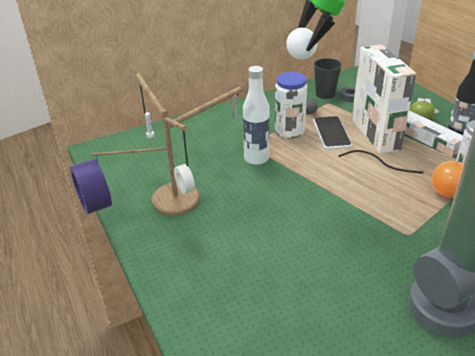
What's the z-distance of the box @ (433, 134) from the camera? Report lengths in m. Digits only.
1.24
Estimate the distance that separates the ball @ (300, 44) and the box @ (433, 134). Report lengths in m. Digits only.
0.49
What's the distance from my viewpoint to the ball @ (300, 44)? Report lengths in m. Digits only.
0.93
